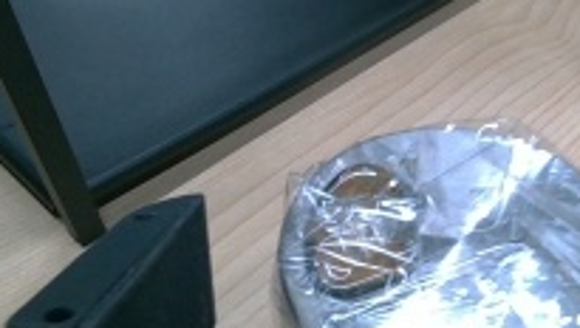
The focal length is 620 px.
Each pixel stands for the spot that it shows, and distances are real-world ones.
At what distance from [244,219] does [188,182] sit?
0.040 m

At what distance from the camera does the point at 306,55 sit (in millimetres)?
397

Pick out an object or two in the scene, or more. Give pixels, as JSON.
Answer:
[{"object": "upright foil-capped jar", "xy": [462, 303]}]

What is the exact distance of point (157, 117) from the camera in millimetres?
358

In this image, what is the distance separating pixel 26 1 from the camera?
1.492 feet

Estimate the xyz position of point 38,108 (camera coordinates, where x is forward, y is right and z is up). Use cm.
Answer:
(23.4, -8.8, 1.9)

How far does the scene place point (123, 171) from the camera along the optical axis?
324 millimetres

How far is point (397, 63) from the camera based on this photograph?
40.9 cm

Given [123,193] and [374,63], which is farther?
[374,63]

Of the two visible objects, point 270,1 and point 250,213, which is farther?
point 270,1

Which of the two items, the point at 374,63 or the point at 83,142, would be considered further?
the point at 374,63

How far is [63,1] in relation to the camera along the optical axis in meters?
0.455

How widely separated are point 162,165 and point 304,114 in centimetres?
8.9

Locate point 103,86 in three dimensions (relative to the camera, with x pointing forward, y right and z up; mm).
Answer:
(381, -107, 45)

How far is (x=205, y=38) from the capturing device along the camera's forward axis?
0.415 meters

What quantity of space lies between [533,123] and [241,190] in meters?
0.178

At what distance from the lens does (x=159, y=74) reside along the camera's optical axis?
0.387 meters

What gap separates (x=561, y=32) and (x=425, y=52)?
108 mm
